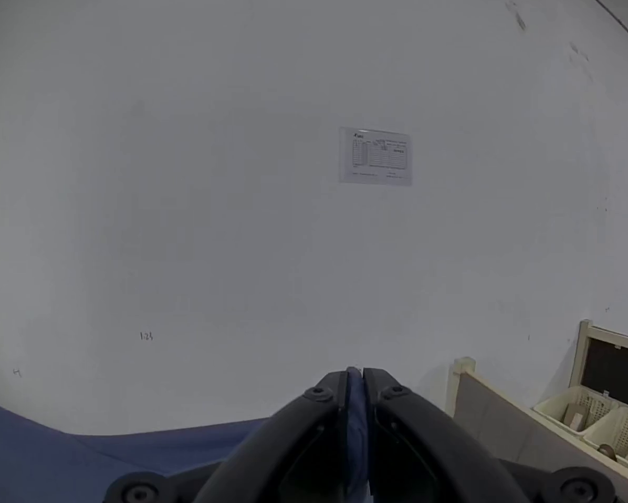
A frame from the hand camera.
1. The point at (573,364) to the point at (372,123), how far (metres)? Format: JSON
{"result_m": 1.455}
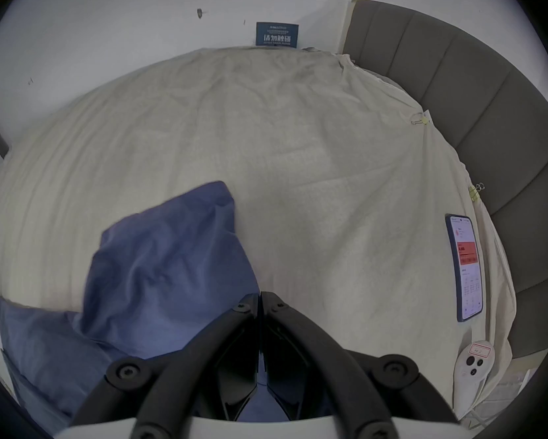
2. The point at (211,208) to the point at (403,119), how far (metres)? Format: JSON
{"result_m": 0.415}
